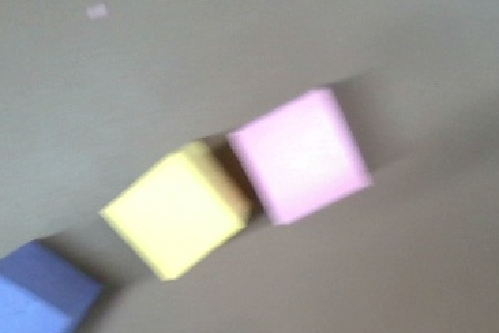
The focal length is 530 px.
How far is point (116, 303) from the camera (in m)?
0.408
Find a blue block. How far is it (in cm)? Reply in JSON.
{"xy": [29, 302], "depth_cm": 34.5}
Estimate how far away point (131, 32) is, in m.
0.350
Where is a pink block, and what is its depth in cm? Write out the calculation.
Position in the image: (299, 156)
Opposite edges: (252, 182), (351, 132)
Apparent span = sqrt((351 - 252)^2 + (182 - 132)^2) = 111 px
True span ≈ 6.6 cm
Depth = focal length * true span / apparent span = 530 * 6.6 / 111 = 31.5 cm
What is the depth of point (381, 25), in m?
0.350
